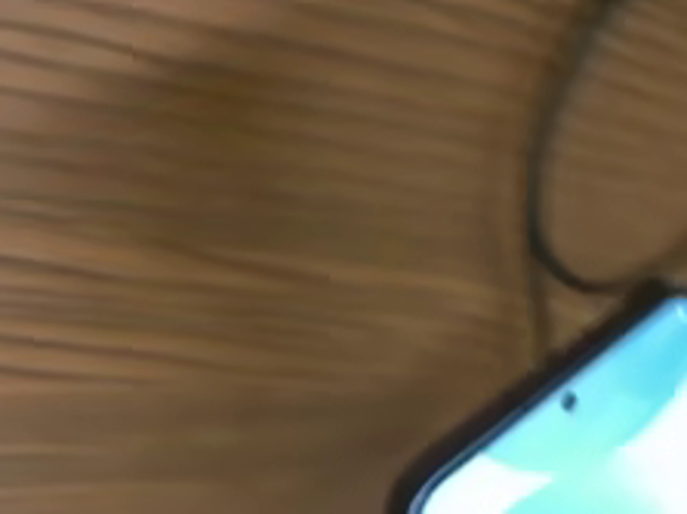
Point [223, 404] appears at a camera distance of 322mm.
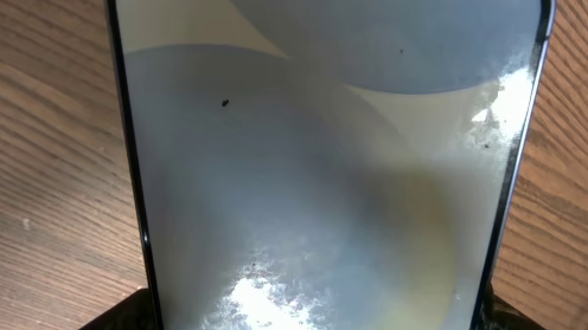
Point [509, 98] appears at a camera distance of 65mm.
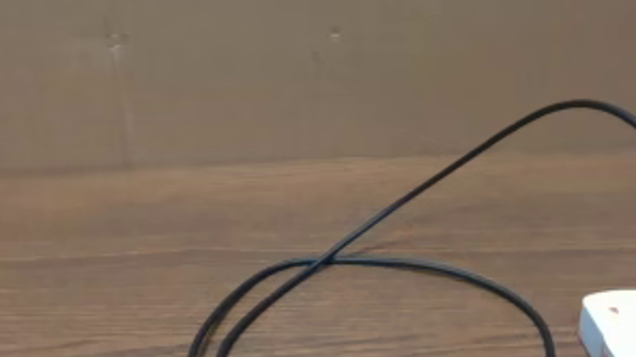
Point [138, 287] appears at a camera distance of 466mm.
